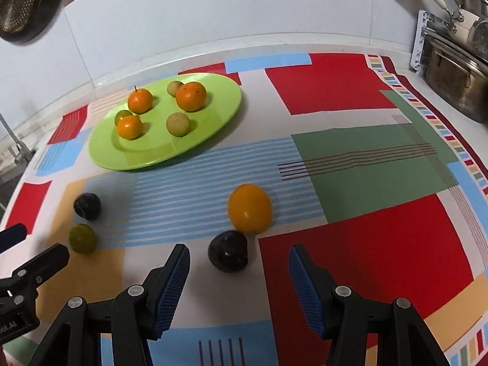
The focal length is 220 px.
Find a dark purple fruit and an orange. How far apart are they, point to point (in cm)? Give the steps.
Dark purple fruit: pixel (228, 247), depth ≈ 13.2 cm
Orange: pixel (250, 211), depth ≈ 14.3 cm
Offset in the image plane ≈ 2.5 cm
Depth offset = 14.3 - 13.2 = 1.1 cm
Straight-line distance = sqrt(offset in the image plane^2 + depth offset^2) = sqrt(2.5^2 + 1.1^2) = 2.7 cm
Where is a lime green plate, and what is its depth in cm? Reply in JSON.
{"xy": [110, 151], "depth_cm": 23.2}
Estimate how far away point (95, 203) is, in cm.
17.9
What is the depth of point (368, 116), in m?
0.234
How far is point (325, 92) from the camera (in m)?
0.274
